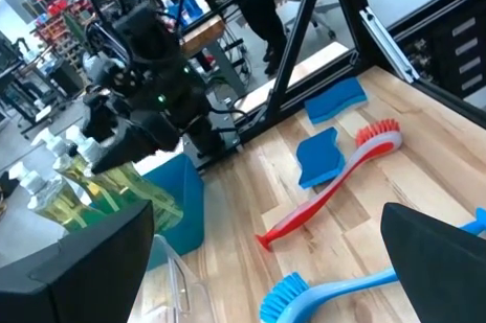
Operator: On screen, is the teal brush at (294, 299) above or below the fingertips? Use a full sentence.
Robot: The teal brush at (294, 299) appears below the fingertips in the picture.
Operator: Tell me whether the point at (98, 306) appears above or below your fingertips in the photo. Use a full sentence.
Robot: In the photo, the point at (98, 306) is below the fingertips.
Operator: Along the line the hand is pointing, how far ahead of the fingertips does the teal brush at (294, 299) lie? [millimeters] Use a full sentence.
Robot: The approach-axis offset between the TCP and the teal brush at (294, 299) is 203 millimeters.
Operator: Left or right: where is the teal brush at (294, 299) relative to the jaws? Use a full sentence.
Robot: Horizontally, the teal brush at (294, 299) is offset from the gripper to the right.
